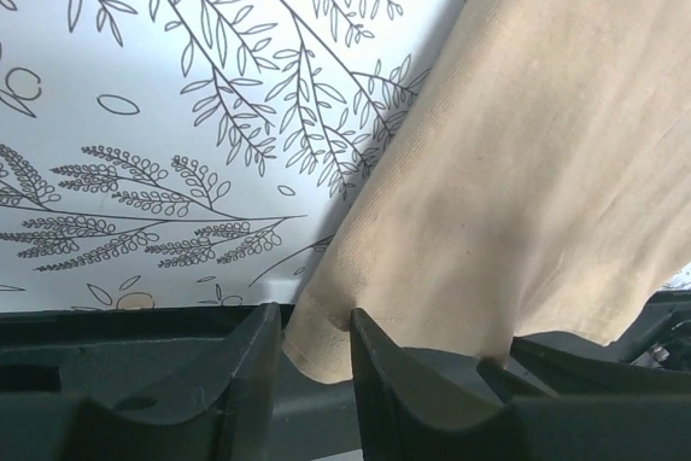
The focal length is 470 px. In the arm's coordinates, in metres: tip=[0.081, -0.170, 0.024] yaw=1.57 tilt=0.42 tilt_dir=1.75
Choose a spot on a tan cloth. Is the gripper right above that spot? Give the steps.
Tan cloth: at (537, 194)
Spot straight below the gripper: (304, 304)
Offset right in the image: about 0.084 m
Offset up in the image: about 0.020 m
Image right, in the arm's axes = (cos(yaw), sin(yaw)) = (cos(1.57), sin(1.57)) = (0.001, 1.000)
Image up, in the arm's axes = (-sin(yaw), cos(yaw)) = (-1.000, 0.001)
Move = offset right * image right + offset up * image up = 0.084 * (0.001, 1.000) + 0.020 * (-1.000, 0.001) = (-0.020, 0.084) m
Goal = tip + move = (0.081, -0.170) + (-0.020, 0.084) = (0.061, -0.086) m
Length of the move = sqrt((-0.020)^2 + 0.084^2) = 0.086 m
Lined up (within 0.02 m)? 0.086 >= 0.02, so no
